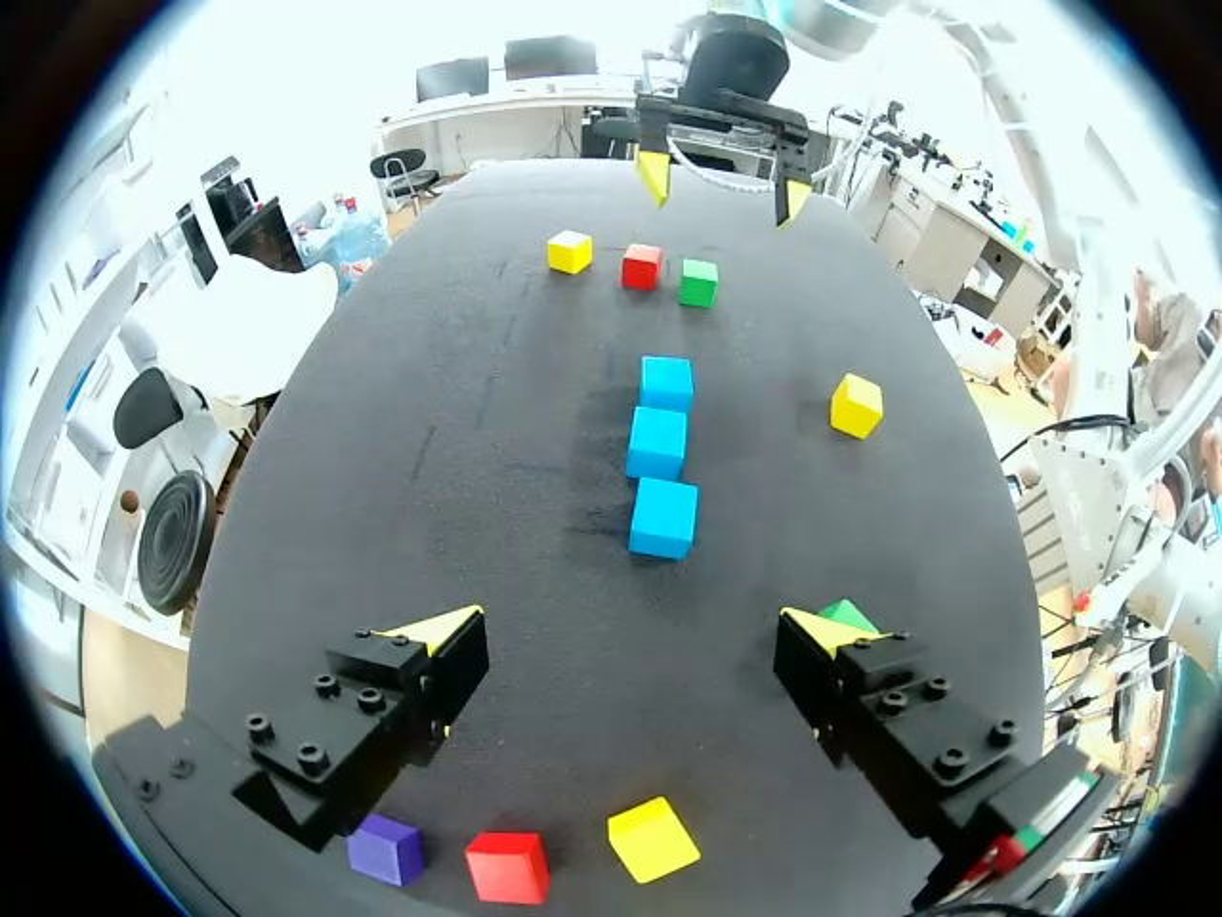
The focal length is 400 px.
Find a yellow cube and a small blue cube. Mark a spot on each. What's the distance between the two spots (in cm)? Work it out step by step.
Yellow cube: at (860, 400), depth ~ 24.4 cm
Small blue cube: at (663, 516), depth ~ 19.4 cm
Gap in the image plane ~ 16.0 cm
Depth gap = 24.4 - 19.4 = 5.0 cm
Total distance = sqrt(gap in the image plane**2 + depth gap**2) = sqrt(16.0**2 + 5.0**2) = 16.8 cm
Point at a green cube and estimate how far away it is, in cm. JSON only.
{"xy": [697, 287], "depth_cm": 31.3}
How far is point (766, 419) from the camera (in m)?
0.269
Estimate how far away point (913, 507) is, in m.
0.239
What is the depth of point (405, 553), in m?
0.202
